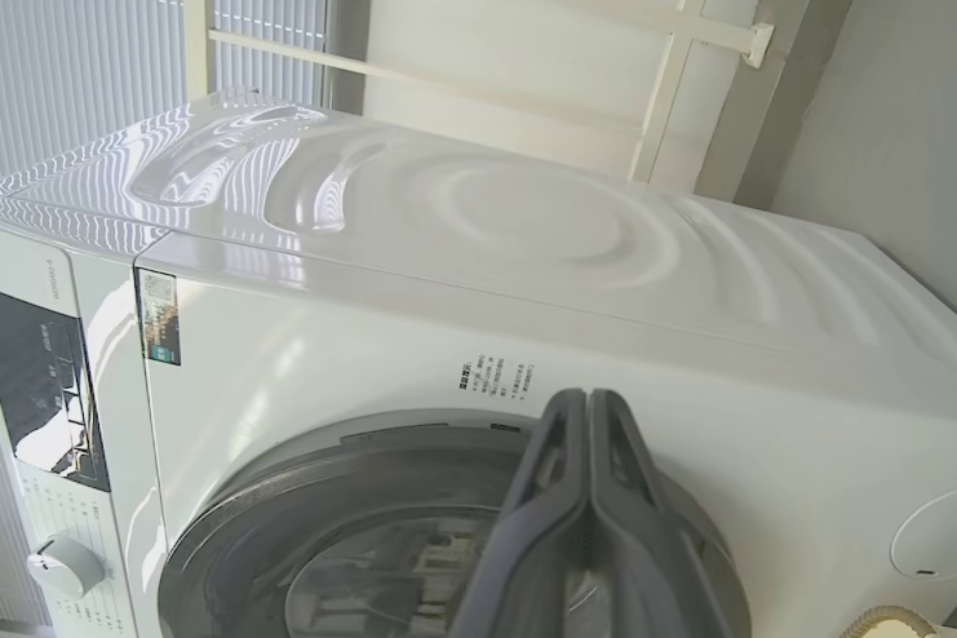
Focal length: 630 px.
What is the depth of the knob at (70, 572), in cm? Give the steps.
Physical span ~ 5.2 cm
Edge pixels: (41, 543), (90, 591)
Apparent span = sqrt((90 - 41)**2 + (591 - 543)**2) = 69 px
Distance = focal length * physical span / apparent span = 630 * 5.2 / 69 = 47.5 cm
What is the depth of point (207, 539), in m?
0.402
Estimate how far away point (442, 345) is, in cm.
38.5
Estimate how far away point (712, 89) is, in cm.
113.7
